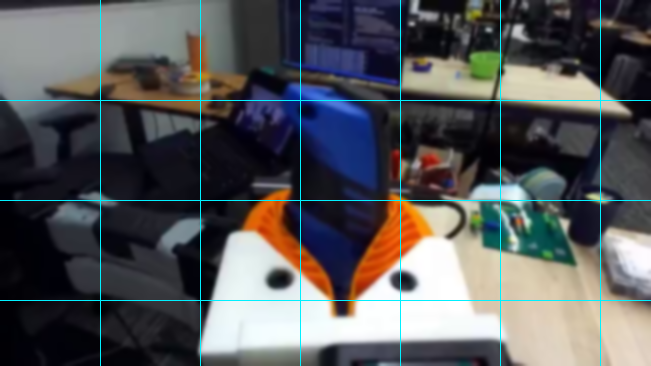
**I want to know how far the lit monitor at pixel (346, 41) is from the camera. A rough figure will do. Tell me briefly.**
Depth: 145cm.

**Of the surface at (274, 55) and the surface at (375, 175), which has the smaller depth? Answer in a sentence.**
That would be the surface at (375, 175).

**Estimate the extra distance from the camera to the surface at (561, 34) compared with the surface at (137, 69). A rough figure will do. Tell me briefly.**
Close to 374cm.

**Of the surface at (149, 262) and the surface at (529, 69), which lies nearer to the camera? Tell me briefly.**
Looks like the surface at (149, 262).

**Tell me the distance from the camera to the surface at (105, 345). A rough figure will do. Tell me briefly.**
Maybe 153cm.

